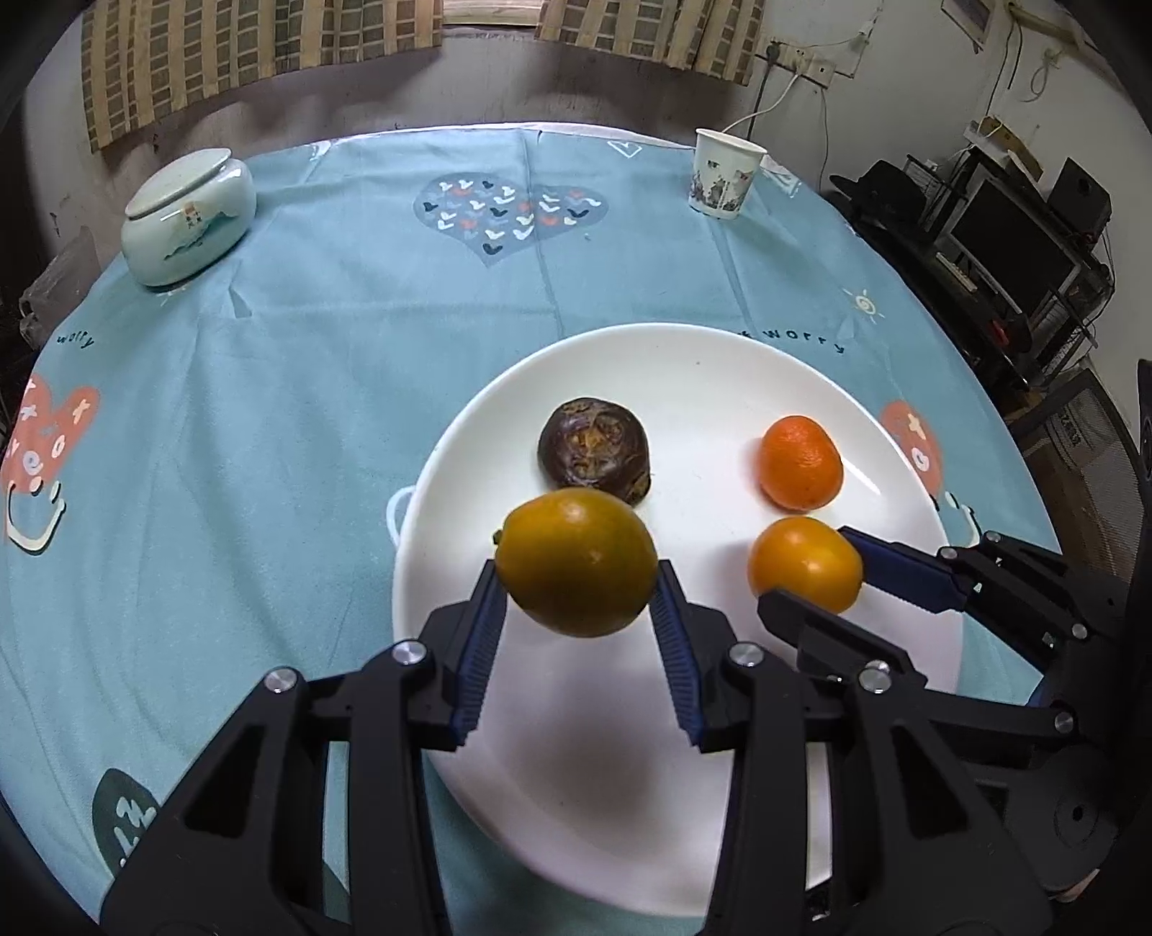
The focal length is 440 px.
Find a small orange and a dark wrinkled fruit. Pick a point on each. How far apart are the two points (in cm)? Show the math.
Small orange: pixel (801, 557), depth ≈ 13.0 cm
Dark wrinkled fruit: pixel (594, 443), depth ≈ 16.7 cm
Offset across the image ≈ 7.8 cm
Depth offset = 16.7 - 13.0 = 3.7 cm
Total distance = √(offset across the image² + depth offset²) = √(7.8² + 3.7²) = 8.6 cm
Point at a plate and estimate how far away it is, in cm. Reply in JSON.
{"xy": [577, 768], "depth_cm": 12.5}
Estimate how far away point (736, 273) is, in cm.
31.5
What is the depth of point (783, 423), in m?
0.184
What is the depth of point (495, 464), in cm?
16.8
